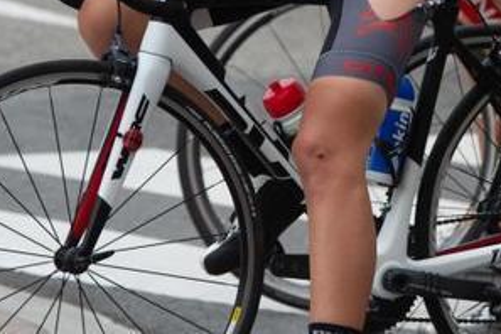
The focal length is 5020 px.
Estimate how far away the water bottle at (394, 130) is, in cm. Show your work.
Edges: (408, 73), (375, 184)
True span ≈ 23.7 cm
Span in the image = √((408 − 375)² + (184 − 73)²) = 116 px
Depth = focal length × true span / span in the image = 5020 × 23.7 / 116 = 1025.6 cm
